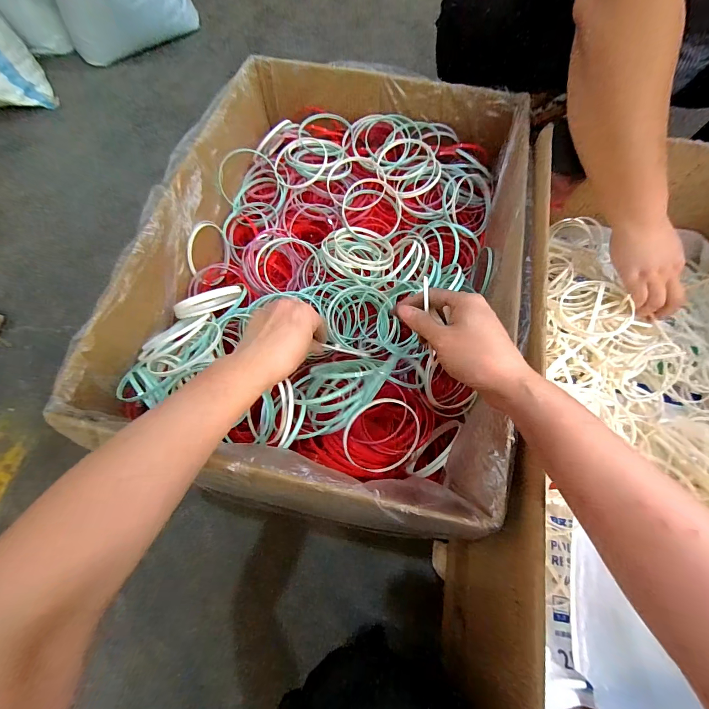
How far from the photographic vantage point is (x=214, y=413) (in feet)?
0.914

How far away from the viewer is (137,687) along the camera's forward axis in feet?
1.646

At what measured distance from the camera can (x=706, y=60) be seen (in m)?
0.480

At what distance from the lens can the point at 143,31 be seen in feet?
3.311

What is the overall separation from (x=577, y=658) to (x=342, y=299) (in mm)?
483

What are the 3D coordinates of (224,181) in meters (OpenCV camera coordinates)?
(-0.199, -0.265, 0.524)

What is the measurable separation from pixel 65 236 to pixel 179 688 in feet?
3.236

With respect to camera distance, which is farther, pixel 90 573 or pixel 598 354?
pixel 598 354

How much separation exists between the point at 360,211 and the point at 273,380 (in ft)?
1.137

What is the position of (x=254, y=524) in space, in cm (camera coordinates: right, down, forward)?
(-17.2, 29.2, 58.7)

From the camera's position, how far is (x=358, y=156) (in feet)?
1.781

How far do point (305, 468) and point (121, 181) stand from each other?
106.7 cm

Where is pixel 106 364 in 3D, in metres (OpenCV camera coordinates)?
(-0.271, 0.011, 0.373)

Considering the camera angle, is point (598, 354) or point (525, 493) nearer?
point (525, 493)

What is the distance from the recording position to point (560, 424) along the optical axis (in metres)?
0.224

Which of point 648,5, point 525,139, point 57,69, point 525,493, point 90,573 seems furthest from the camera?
point 57,69

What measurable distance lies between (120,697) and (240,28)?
161.6 cm

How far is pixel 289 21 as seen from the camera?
1.069 m

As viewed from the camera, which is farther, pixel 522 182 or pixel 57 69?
pixel 57 69

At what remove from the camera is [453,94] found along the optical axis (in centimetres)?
51.0

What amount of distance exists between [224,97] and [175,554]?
27.41 inches

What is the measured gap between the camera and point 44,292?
2.663ft

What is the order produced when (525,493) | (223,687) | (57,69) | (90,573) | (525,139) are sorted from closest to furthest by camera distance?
(90,573)
(525,493)
(525,139)
(223,687)
(57,69)
